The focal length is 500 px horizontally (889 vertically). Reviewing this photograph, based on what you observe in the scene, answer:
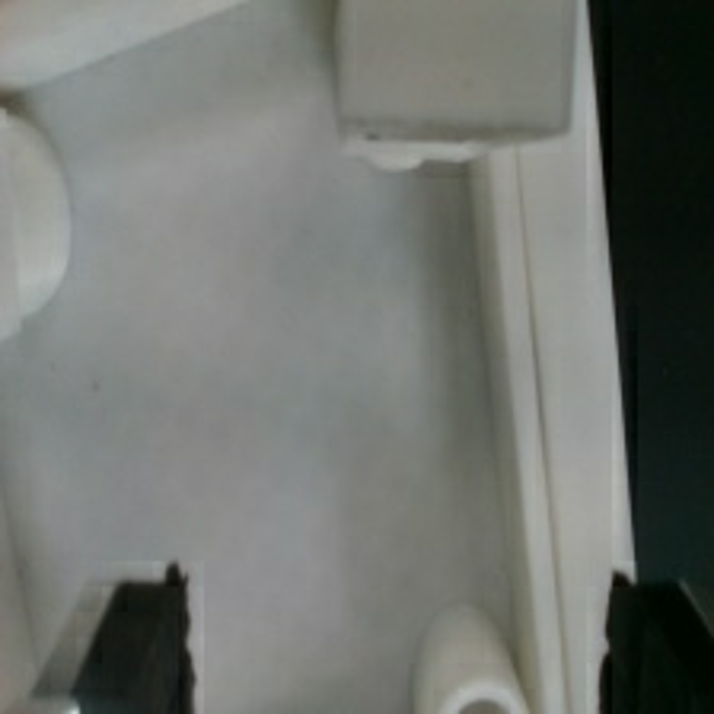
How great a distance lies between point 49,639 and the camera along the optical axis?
0.16m

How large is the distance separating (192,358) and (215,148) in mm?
37

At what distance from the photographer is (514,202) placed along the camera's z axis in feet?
0.42

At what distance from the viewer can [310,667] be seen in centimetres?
16.7

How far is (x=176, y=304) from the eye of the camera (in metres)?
0.15

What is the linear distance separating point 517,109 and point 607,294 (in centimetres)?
8.2

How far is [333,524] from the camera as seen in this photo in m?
0.16

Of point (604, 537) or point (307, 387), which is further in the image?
point (307, 387)

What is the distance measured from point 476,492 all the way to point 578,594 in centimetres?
3.5

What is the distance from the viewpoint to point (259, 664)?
166mm

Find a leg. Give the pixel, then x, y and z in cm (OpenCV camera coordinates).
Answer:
(463, 81), at (1.2, -1.8, 6.1)

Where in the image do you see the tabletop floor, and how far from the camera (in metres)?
(288, 384), 0.158 metres

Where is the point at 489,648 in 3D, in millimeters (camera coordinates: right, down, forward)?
(38, 50, 151)

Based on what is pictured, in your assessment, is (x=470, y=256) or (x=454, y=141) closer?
(x=454, y=141)

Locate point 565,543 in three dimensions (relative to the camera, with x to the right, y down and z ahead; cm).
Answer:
(5.5, 2.9, 13.8)

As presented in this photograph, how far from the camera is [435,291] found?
15.7cm

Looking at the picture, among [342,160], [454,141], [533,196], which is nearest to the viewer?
[454,141]

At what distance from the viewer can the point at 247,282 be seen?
0.15m

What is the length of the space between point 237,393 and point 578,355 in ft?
0.33
